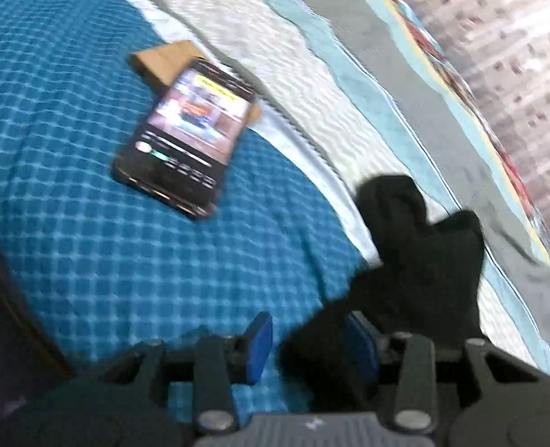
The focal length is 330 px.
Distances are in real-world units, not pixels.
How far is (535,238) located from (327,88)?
0.796 metres

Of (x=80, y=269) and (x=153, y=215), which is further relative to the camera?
(x=153, y=215)

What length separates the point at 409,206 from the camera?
1.330 feet

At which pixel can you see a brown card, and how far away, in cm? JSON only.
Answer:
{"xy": [162, 62], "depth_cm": 25.5}

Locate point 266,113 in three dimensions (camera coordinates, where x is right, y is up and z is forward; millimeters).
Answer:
(-10, 105, 310)

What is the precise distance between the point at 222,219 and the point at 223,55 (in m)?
0.201

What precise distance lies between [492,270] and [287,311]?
1.936 ft

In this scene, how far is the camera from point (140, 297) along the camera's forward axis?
0.575 ft

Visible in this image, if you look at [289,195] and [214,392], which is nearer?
[214,392]

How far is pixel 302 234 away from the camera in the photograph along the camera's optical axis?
0.871 feet

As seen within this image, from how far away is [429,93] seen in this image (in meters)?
0.664

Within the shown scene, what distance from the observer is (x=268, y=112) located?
0.310 meters

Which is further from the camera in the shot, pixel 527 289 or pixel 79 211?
pixel 527 289

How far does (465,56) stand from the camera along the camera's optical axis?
1.044 m

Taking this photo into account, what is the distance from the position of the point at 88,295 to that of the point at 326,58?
52.7cm

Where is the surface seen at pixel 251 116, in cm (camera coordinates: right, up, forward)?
(-2.3, 9.7, 29.4)

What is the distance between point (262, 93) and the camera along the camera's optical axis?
0.319 m

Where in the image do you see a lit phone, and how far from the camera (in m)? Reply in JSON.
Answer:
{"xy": [187, 136], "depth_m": 0.227}

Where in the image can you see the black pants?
(418, 257)

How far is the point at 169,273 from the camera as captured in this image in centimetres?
19.0
